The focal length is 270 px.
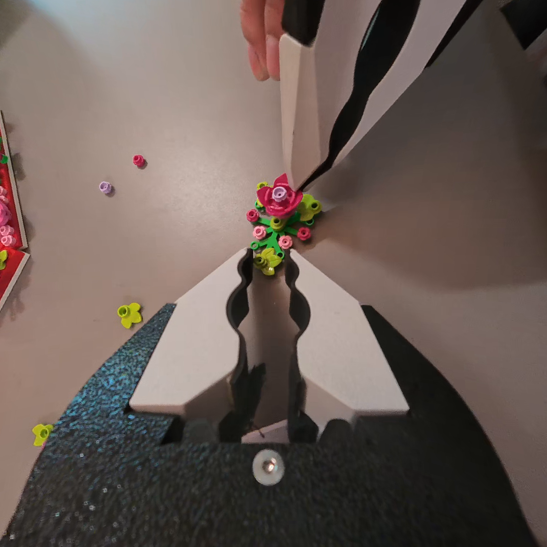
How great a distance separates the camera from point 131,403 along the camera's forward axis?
0.205 ft

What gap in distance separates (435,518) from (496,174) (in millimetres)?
166

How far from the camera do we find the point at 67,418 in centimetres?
5.9

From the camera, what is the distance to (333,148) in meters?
0.120

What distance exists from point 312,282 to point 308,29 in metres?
0.077

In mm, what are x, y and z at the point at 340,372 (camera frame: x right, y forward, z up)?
(18, 72, -26)

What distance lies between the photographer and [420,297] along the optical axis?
14.1 cm

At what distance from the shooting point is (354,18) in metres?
0.080

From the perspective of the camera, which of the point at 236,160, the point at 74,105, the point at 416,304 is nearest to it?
the point at 416,304

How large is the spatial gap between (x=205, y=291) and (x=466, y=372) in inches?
5.05

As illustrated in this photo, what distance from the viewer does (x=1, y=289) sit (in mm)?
175

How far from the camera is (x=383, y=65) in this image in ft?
0.332

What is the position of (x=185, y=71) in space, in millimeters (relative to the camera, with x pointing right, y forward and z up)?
(-63, 195, 143)

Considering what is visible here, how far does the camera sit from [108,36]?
21.4 cm

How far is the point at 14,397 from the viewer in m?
0.164

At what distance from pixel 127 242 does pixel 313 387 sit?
15.7 cm

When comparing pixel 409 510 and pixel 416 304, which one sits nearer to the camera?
pixel 409 510

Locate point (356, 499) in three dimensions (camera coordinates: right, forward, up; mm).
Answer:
(14, 45, -38)

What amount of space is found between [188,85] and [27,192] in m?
0.141

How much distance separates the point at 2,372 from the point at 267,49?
0.237 meters

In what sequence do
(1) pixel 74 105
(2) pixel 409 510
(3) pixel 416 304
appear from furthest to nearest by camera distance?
(1) pixel 74 105
(3) pixel 416 304
(2) pixel 409 510

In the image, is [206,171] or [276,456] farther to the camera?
[206,171]
